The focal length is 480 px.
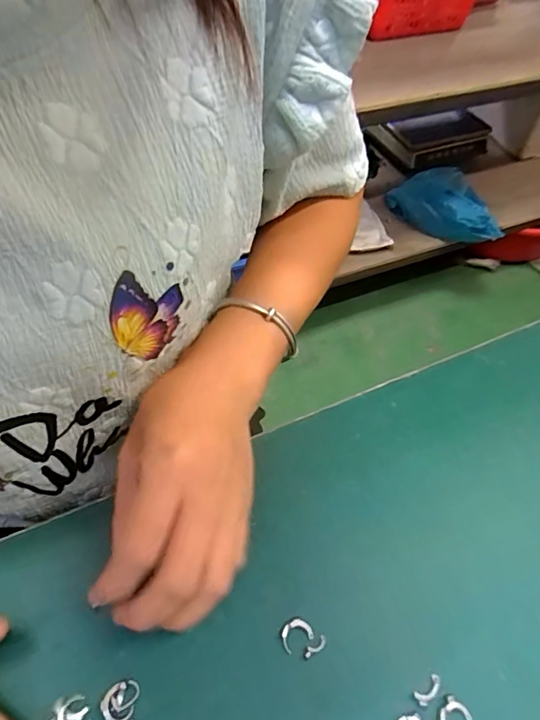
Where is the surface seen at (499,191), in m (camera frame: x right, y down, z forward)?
(0.670, -0.494, 1.391)

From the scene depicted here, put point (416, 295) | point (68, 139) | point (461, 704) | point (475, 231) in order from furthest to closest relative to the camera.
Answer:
1. point (416, 295)
2. point (475, 231)
3. point (461, 704)
4. point (68, 139)

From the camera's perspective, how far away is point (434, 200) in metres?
1.20

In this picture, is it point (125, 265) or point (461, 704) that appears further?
point (461, 704)

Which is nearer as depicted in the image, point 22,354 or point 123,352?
point 22,354

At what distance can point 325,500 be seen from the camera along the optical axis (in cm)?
26.7

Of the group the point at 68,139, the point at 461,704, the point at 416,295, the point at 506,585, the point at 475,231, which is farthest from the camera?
the point at 416,295

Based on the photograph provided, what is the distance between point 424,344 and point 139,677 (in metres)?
1.13

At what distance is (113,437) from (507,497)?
0.23 m

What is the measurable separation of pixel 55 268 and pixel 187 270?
5.6 cm

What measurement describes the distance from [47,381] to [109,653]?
0.13 meters

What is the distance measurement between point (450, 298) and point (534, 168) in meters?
0.48

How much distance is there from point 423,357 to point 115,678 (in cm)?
110.2

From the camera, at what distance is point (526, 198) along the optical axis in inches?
53.43

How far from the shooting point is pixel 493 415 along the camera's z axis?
307 millimetres

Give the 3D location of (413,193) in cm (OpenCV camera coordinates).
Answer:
(37.2, -43.0, 123.0)

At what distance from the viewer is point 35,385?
0.20 metres

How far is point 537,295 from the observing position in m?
1.40

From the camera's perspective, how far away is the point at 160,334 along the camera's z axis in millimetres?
225

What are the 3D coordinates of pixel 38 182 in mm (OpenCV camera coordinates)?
(-84, -64, 171)

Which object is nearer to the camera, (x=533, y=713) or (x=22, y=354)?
(x=22, y=354)

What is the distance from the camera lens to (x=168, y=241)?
7.73 inches

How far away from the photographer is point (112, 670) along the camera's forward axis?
21.4cm
